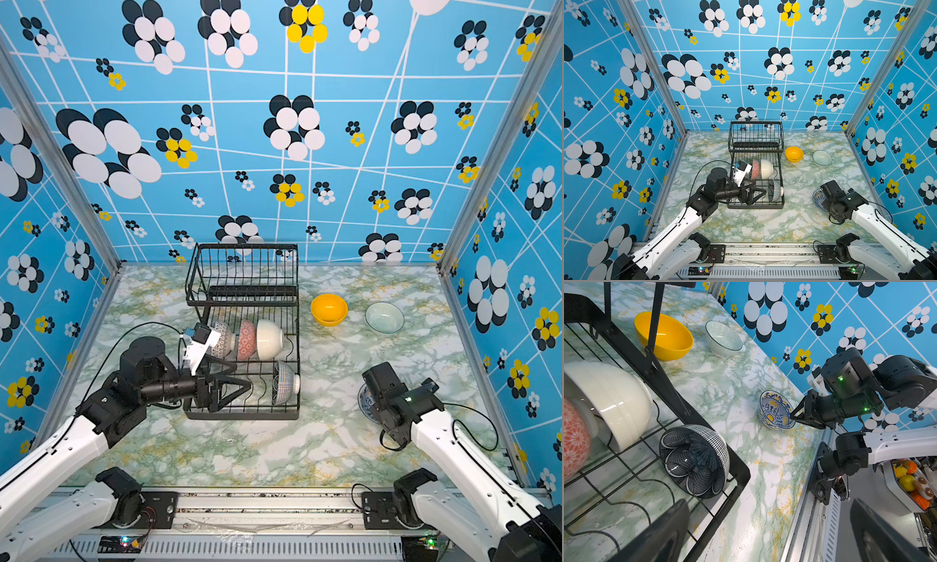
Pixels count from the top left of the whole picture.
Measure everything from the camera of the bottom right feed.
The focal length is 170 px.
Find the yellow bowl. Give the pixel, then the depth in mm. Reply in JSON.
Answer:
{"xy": [665, 338], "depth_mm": 428}

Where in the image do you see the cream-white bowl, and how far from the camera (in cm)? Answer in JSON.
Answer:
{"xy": [606, 403], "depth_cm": 19.3}

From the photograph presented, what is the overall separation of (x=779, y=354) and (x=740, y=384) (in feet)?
1.033

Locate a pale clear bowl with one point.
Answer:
(724, 338)

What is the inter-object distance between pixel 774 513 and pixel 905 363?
0.359m

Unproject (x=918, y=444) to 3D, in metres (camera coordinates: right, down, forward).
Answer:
(0.369, 0.047, 0.331)

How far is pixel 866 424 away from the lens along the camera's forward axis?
0.656 meters

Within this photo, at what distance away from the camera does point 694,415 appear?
0.308 metres

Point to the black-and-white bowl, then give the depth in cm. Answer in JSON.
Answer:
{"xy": [694, 461], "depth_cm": 30.5}

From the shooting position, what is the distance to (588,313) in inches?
12.63

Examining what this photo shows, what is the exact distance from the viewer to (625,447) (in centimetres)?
22.9

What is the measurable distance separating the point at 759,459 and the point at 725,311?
615mm

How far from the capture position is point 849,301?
0.510 metres

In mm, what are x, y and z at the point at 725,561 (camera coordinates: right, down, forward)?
(-38, 203, 274)

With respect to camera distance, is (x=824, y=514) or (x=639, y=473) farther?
(x=824, y=514)

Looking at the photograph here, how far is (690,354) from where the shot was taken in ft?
1.544

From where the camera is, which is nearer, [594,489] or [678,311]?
[594,489]

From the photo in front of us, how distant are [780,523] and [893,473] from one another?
24.35 inches

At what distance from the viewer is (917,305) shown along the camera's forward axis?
0.426m

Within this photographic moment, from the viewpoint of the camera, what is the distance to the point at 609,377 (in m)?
0.205

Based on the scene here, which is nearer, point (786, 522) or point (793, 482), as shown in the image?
point (786, 522)
